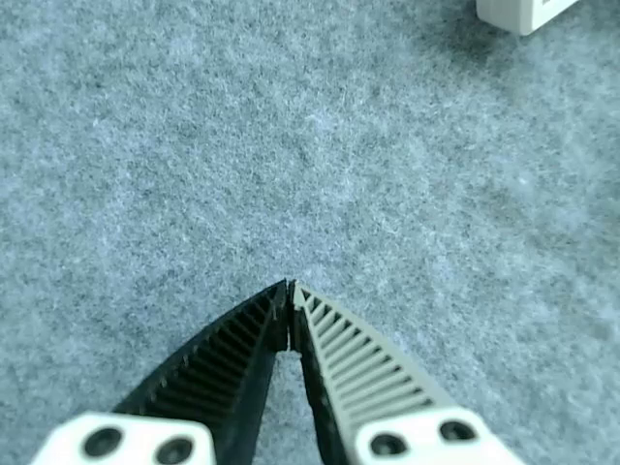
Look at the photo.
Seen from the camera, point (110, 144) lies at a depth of 13 centimetres.
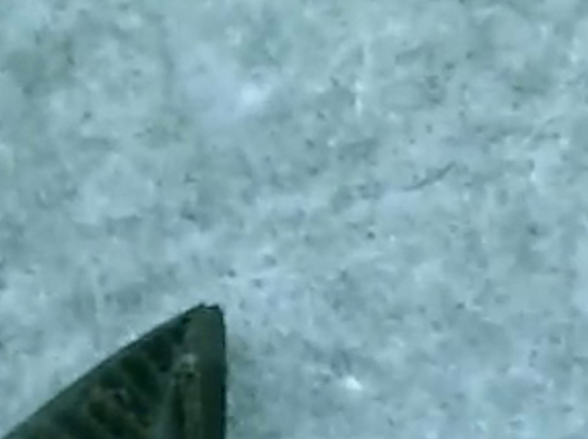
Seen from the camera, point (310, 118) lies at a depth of 12 centimetres.
